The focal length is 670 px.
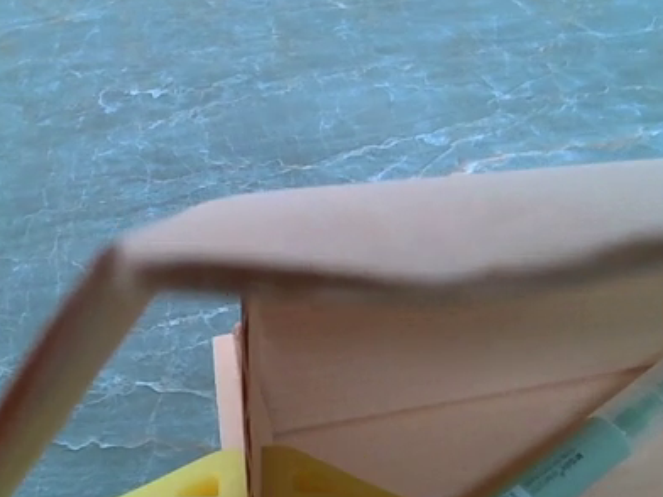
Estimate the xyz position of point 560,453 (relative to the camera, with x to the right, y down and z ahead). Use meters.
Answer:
(0.051, 0.046, 0.157)

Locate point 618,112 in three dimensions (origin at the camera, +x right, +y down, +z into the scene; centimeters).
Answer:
(11.8, -5.7, 29.2)

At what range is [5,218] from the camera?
257 millimetres

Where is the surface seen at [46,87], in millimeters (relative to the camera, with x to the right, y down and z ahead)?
(-157, -89, 350)

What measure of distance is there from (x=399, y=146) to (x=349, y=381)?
0.149 m

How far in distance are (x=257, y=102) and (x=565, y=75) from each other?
0.469ft

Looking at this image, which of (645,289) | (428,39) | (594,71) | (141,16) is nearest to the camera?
(645,289)

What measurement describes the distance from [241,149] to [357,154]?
0.051 m

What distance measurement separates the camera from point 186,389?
18.9cm

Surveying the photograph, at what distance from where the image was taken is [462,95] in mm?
311

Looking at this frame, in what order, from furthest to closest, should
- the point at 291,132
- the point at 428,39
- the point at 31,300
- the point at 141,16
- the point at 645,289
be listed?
the point at 141,16 → the point at 428,39 → the point at 291,132 → the point at 31,300 → the point at 645,289

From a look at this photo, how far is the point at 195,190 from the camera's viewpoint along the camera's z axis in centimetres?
26.5

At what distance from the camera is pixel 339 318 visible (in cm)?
13.7

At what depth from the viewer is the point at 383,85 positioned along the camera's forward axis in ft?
1.061

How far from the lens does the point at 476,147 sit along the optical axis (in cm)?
27.8

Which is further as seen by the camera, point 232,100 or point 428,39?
point 428,39

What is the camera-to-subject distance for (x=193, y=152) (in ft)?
0.942

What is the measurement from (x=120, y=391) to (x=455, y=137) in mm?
172

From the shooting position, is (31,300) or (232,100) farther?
(232,100)

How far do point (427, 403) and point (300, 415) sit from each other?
0.107 ft

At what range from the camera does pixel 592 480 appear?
0.509ft

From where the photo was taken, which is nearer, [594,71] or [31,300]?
[31,300]

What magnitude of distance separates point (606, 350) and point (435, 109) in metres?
0.160
